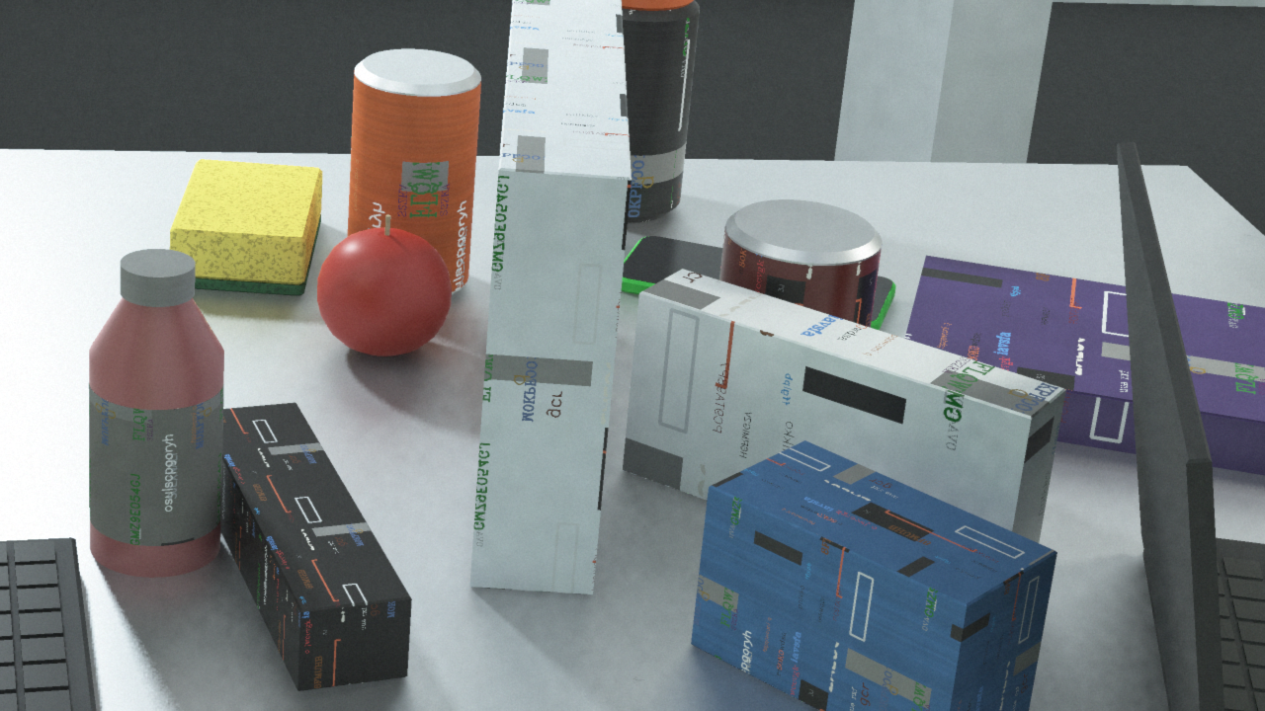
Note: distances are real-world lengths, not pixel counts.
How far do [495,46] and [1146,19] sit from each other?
1394mm

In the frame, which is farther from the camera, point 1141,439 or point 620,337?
point 620,337

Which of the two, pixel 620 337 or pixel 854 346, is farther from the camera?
pixel 620 337

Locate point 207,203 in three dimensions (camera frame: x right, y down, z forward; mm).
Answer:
(-228, -81, 1329)

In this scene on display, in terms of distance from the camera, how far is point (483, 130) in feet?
13.249

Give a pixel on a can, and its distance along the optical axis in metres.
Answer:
(416,150), 1.275 metres

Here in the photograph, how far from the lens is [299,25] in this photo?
14.650 feet

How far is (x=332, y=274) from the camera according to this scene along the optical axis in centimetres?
122.5

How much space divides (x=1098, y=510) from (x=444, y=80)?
1.300 ft

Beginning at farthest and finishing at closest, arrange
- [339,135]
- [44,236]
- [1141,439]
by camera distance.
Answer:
[339,135] > [44,236] > [1141,439]

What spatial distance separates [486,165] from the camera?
1.515 m

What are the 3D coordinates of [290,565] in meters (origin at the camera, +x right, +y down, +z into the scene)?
(-0.135, 0.083, 0.980)

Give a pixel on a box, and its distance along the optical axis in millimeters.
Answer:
(309,553), 990 millimeters

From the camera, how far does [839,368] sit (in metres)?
1.078

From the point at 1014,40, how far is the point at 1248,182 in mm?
1707

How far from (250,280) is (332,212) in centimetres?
12.7

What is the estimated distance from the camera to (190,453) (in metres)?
1.017

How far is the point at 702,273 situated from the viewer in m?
1.367

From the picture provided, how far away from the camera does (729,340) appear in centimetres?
110.4
